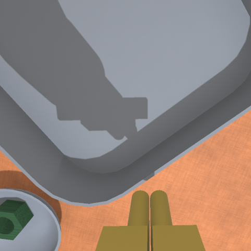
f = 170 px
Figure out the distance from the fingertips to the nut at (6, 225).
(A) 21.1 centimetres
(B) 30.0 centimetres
A
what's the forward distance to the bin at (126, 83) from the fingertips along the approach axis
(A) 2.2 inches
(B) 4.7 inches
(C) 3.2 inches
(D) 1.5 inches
C
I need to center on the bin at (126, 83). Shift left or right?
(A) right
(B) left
B
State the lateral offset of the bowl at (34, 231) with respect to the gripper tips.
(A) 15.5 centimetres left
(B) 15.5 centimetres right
A
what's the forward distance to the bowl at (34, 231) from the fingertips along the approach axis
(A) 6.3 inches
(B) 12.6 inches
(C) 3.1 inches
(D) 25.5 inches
C
